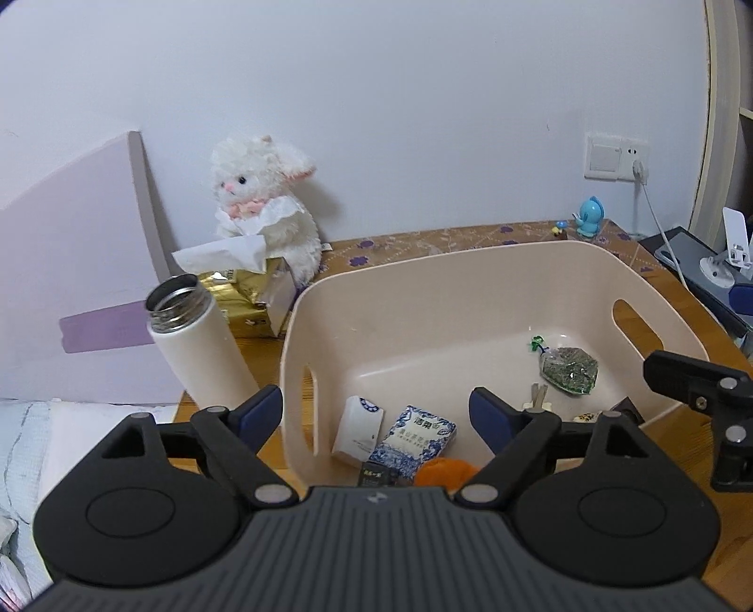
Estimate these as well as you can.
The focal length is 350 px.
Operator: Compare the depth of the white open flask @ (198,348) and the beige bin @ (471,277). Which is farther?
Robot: the beige bin
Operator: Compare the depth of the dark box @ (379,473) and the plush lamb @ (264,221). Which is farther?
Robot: the plush lamb
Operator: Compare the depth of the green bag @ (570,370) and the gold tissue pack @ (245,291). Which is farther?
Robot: the gold tissue pack
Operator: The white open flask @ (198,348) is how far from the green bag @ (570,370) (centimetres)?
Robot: 33.2cm
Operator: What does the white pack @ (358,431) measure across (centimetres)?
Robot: 3.5cm
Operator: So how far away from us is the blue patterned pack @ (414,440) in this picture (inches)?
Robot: 10.6in
